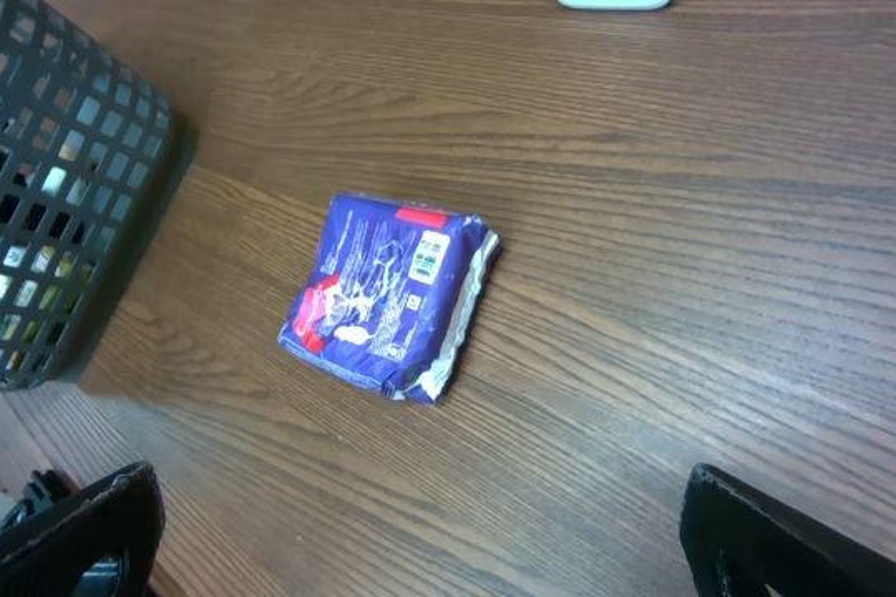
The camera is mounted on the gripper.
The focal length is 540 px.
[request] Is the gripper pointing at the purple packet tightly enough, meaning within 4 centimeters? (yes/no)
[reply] No
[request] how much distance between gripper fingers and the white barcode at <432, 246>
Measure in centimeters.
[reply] About 26.3 centimeters
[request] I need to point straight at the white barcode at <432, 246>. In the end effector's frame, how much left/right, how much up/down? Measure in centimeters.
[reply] Right: 0.7 centimeters; down: 4.5 centimeters
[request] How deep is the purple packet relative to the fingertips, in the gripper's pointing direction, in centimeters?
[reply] About 24.9 centimeters
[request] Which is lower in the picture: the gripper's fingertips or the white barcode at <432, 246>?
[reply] The gripper's fingertips
